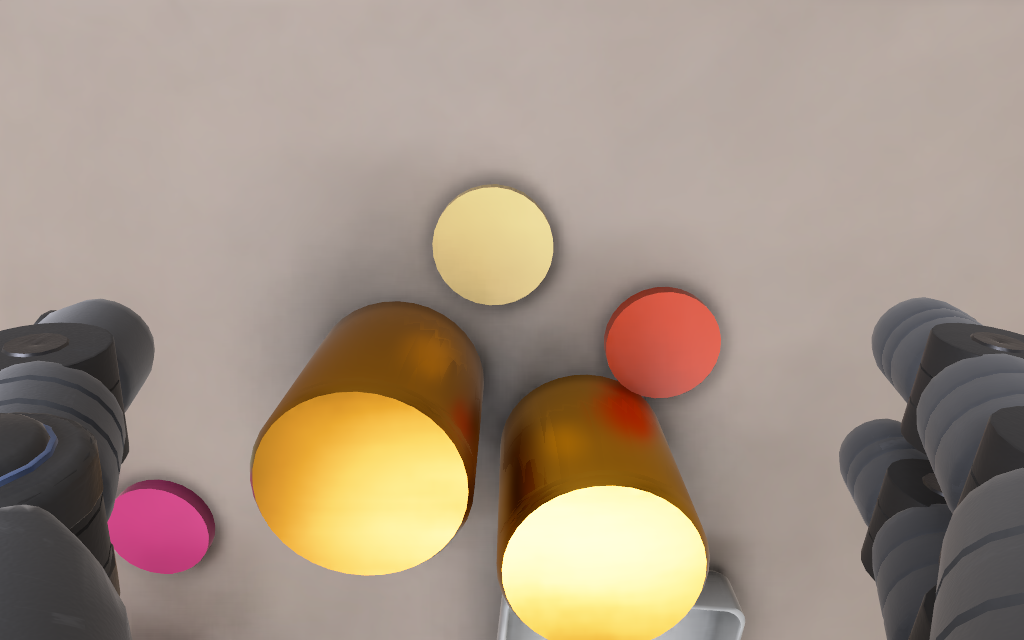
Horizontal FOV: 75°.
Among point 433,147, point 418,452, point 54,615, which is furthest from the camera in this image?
point 433,147

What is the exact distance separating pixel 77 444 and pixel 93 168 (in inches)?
9.56

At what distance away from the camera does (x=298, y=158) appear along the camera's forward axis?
0.284m

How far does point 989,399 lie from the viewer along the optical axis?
101 mm

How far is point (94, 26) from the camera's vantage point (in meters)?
0.266

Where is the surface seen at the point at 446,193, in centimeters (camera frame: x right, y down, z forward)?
(-2.8, -5.4, 28.9)

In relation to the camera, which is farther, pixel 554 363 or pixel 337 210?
pixel 554 363

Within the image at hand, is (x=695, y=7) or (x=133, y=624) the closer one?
(x=695, y=7)

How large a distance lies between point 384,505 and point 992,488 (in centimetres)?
19.6

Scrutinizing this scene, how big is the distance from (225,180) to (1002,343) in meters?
0.276

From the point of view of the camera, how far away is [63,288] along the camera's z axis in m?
0.304

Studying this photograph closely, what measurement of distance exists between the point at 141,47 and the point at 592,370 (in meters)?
0.234

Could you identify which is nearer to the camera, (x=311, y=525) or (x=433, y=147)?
(x=311, y=525)

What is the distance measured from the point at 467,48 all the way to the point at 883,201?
0.188 m

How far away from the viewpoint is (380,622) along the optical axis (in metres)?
0.371

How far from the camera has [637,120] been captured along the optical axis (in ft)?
0.914

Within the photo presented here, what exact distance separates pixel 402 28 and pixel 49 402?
0.687ft

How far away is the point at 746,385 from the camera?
0.321 meters

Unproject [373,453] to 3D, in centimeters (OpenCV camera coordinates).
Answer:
(-4.8, 4.6, 23.2)

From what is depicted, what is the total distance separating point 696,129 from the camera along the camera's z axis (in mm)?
280

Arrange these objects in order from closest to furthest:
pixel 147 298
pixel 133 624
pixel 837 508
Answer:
pixel 147 298 < pixel 837 508 < pixel 133 624

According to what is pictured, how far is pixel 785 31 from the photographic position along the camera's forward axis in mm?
267

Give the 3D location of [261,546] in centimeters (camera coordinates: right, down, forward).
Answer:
(-13.2, 11.9, 35.3)
